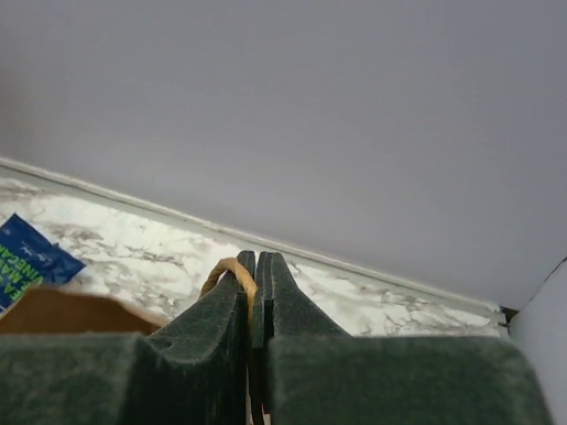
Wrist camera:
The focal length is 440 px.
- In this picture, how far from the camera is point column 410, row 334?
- 67.5 centimetres
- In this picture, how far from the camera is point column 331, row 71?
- 55.4 centimetres
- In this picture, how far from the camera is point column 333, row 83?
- 56.5 centimetres
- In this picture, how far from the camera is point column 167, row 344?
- 7.2 centimetres
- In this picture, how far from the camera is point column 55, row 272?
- 60.7 centimetres
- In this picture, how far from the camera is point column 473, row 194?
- 62.4 centimetres
